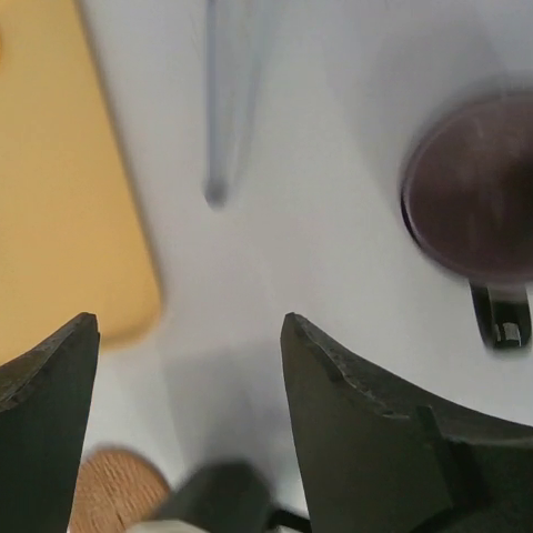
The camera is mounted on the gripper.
you're the gripper. is the brown coaster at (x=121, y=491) less than 6.6 in from your fingertips? Yes or no?
Answer: No
